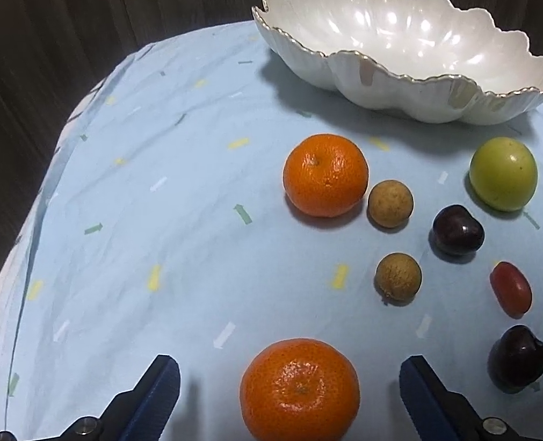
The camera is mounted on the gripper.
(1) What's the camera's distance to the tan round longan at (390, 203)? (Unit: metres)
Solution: 0.169 m
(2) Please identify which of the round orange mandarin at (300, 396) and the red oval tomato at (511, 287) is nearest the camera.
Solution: the round orange mandarin
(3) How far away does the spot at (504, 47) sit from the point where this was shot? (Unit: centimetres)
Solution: 26.1 cm
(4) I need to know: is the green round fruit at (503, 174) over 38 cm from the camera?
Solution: nope
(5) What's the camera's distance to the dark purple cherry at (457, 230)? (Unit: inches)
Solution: 6.1 in
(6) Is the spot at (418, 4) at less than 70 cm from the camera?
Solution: yep
